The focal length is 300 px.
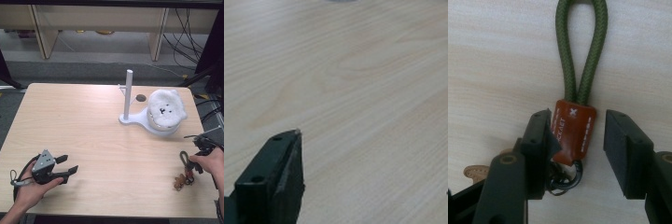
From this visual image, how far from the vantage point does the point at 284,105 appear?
0.20 m

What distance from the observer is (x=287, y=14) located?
31.0cm

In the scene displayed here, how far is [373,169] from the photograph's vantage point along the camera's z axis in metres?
0.17

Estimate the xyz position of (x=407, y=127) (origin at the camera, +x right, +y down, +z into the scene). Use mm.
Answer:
(47, 10, 193)

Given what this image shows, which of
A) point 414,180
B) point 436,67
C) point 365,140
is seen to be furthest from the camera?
point 436,67

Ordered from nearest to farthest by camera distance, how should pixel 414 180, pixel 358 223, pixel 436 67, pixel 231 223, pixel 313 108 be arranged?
pixel 231 223
pixel 358 223
pixel 414 180
pixel 313 108
pixel 436 67

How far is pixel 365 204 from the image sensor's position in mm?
149

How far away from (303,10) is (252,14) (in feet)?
0.17

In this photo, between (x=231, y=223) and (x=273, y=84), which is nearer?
(x=231, y=223)

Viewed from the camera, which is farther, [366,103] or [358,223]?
[366,103]

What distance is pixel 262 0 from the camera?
333mm

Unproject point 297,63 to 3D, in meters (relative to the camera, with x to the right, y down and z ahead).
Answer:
(-0.031, -0.039, 0.244)

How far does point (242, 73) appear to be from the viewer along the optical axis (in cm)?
23.0

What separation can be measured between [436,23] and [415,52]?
7.0cm

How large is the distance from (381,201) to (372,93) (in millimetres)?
91

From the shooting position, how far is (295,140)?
0.315ft

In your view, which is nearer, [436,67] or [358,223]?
[358,223]

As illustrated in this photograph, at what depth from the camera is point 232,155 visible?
17.0 cm

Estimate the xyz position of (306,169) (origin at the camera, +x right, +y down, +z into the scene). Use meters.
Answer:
(-0.016, 0.032, 0.164)

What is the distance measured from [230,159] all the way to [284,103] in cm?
5.5

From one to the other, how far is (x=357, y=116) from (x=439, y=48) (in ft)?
0.41

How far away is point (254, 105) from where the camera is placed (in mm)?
203
